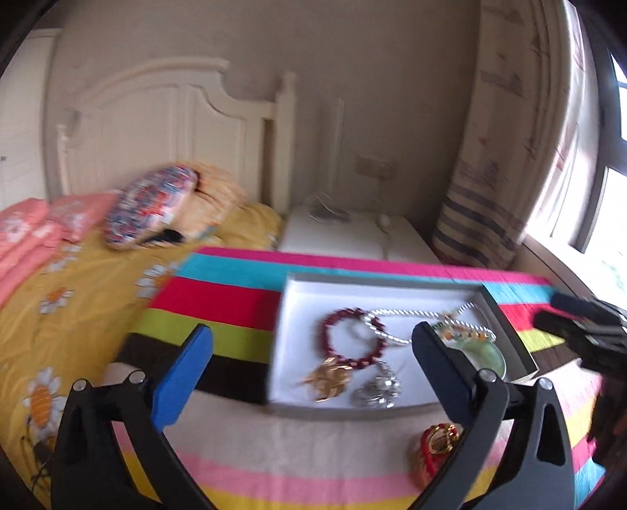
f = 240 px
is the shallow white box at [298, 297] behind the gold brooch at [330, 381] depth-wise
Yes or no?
Yes

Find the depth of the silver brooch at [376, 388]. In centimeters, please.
18.7 cm

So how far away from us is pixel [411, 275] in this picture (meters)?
0.365 m

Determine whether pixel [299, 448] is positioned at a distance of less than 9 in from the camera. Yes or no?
Yes

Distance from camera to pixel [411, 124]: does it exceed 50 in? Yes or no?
No

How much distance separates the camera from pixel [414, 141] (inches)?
34.5 in

